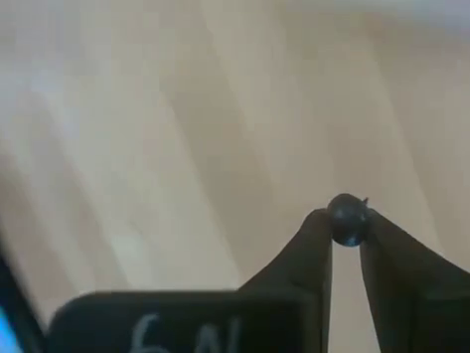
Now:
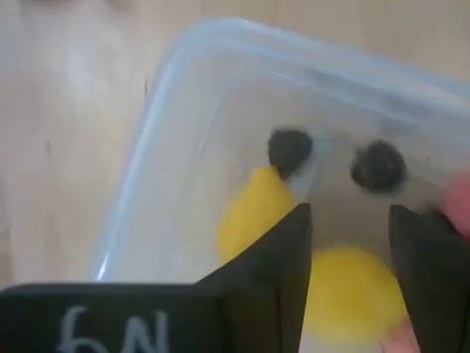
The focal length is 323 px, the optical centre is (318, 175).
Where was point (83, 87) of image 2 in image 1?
out of view
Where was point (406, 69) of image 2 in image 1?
out of view
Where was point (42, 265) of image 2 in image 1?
[58, 48]
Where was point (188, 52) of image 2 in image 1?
out of view
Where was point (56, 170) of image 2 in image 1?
out of view
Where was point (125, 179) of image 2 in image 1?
out of view
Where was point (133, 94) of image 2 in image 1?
out of view
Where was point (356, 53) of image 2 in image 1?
out of view
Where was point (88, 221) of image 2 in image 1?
out of view
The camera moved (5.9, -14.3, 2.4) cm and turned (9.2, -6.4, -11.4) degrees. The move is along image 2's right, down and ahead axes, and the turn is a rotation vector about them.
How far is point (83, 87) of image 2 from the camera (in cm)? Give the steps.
Same point in image 1: out of view, so can't triangulate
Estimated depth ~ 21.3 cm
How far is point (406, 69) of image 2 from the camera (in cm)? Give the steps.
Same point in image 1: out of view, so can't triangulate
Estimated depth ~ 15.6 cm
